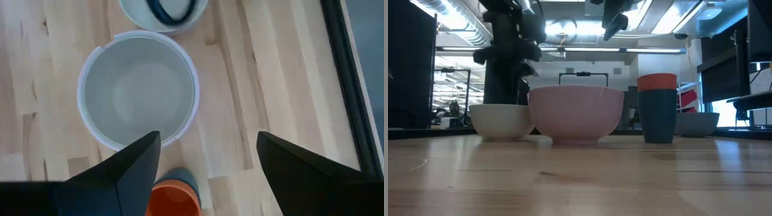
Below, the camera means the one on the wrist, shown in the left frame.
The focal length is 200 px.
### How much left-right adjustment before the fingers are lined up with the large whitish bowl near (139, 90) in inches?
Left: 4.4 inches

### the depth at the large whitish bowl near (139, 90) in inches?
14.8 inches

